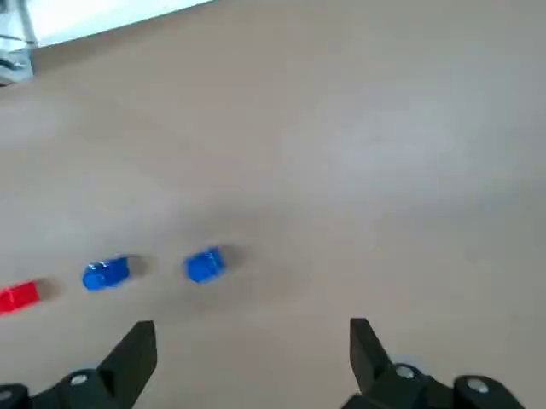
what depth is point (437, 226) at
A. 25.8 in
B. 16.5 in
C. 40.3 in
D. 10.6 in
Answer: B
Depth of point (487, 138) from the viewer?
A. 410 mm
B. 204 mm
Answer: A
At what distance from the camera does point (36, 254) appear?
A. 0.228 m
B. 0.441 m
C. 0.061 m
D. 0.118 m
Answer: B
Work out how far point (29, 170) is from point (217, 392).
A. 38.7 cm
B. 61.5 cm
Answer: A
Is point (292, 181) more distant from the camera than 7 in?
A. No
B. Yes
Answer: B
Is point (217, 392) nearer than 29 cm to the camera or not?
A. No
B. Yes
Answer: A
